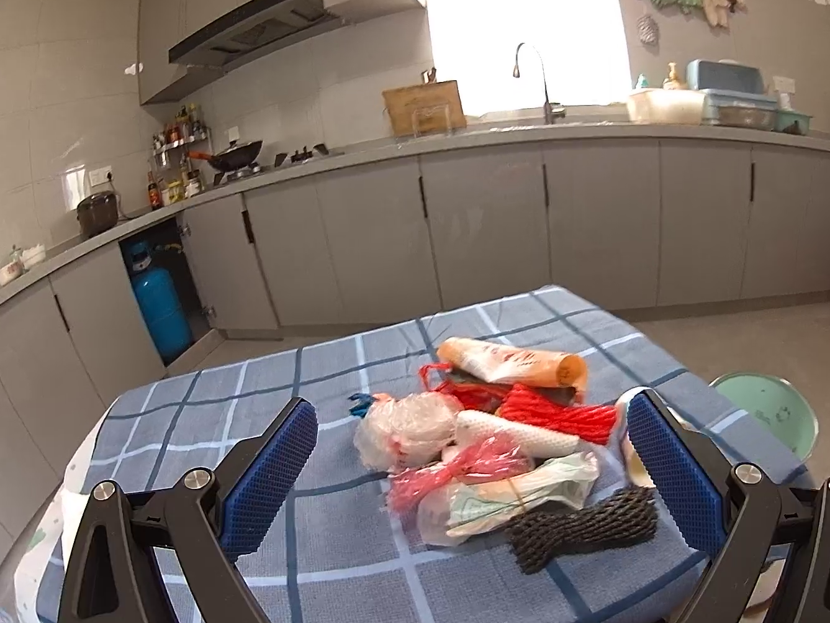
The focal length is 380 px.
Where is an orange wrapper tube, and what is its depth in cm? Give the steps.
Pixel: (509, 366)
Edges: (436, 351), (587, 378)
Apparent size = √((587 - 436)² + (378 - 351)²) = 153 px
Actual size ≈ 17.0 cm
Distance from the camera = focal length · actual size / apparent size = 380 · 17.0 / 153 = 42.2 cm
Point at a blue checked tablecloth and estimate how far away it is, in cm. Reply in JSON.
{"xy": [324, 583], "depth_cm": 23.0}
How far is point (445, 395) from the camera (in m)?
0.36
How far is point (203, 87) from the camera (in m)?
1.76
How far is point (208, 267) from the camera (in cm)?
158.8
